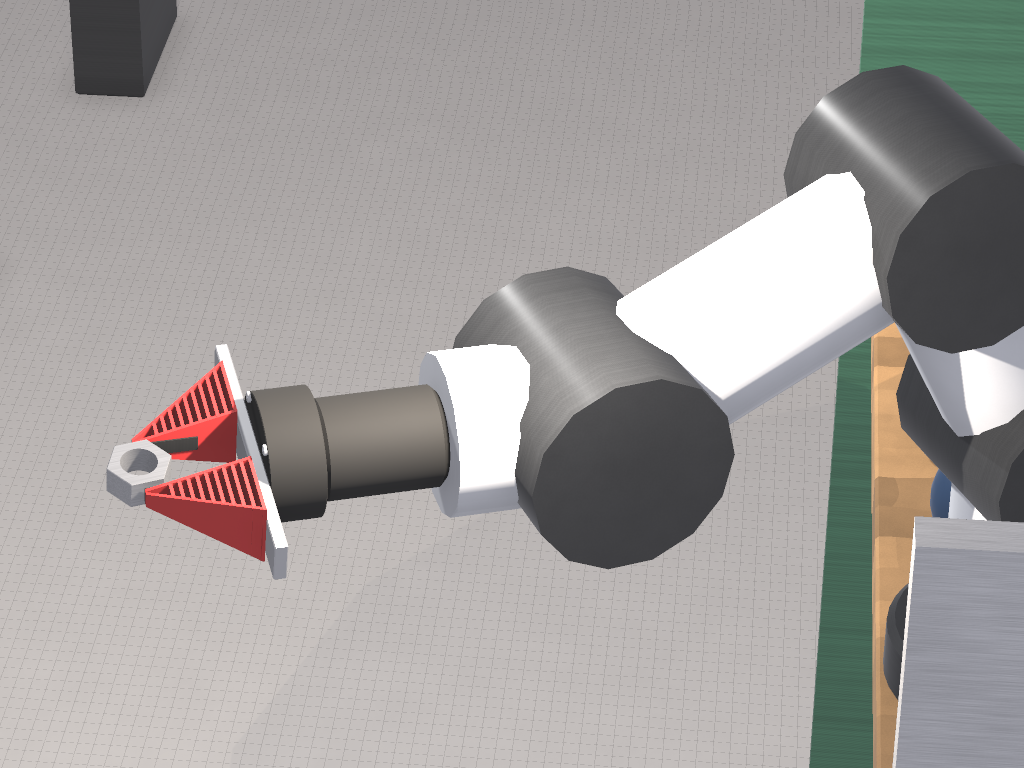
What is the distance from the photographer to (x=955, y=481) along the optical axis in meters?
1.629

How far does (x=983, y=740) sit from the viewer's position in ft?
4.157

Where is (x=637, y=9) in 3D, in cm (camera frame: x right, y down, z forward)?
(16.8, -50.0, 439.8)

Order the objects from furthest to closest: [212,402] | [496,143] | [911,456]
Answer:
[496,143]
[911,456]
[212,402]

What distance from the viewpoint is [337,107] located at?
13.606ft

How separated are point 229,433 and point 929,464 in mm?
563

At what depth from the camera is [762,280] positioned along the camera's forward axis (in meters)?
1.486

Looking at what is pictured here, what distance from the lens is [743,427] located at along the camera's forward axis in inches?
138.61

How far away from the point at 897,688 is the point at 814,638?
1510 millimetres

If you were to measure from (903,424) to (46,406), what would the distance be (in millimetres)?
1998

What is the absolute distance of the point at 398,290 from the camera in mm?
3761

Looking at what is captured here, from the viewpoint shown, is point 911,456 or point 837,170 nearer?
point 837,170

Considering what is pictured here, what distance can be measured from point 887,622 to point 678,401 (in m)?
0.312

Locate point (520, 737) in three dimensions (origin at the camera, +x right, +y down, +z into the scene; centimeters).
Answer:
(0.8, 32.9, 306.3)

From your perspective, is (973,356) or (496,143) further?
(496,143)

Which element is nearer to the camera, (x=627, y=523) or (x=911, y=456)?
(x=627, y=523)

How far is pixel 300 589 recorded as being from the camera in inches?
128.36

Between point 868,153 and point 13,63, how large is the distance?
9.395 feet

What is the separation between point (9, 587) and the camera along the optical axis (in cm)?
325.9

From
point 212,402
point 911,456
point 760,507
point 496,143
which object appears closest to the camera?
point 212,402

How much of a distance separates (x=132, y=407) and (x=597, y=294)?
2.092m

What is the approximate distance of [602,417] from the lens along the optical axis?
1434 mm

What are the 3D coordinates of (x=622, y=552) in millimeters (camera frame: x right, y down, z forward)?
(50, 75, 1477)
